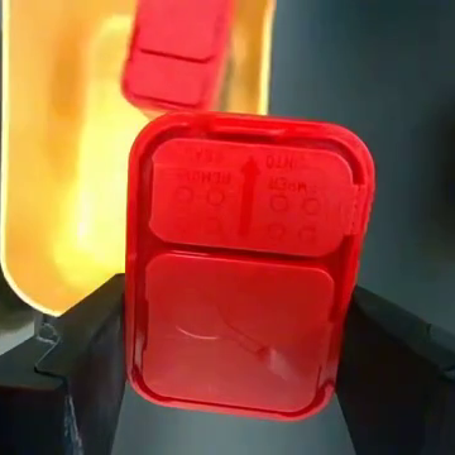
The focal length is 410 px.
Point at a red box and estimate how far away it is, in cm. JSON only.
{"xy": [236, 258], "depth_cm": 8.3}
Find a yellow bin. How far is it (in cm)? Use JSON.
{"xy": [62, 151], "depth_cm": 26.9}
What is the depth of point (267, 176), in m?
0.079
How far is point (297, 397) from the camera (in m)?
0.088
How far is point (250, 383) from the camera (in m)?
0.088
